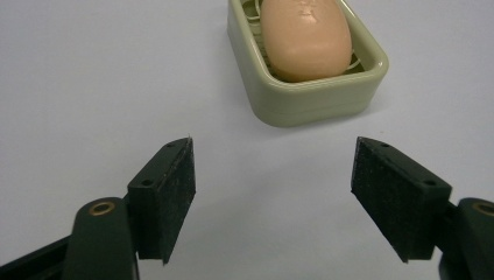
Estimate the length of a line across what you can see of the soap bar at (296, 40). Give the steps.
Physical span ≈ 5.4 cm
Opposite edges: (262, 40), (350, 40)
Span in the image = 350 − 262 = 88 px
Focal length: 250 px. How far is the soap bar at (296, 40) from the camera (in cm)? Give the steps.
Depth = focal length × physical span ÷ span in the image = 250 × 5.4 ÷ 88 = 15.3 cm
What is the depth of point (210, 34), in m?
0.216
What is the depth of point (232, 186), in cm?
14.8
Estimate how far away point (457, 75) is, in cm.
19.5
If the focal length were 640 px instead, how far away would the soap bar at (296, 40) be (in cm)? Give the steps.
Depth = focal length × physical span ÷ span in the image = 640 × 5.4 ÷ 88 = 39.3 cm
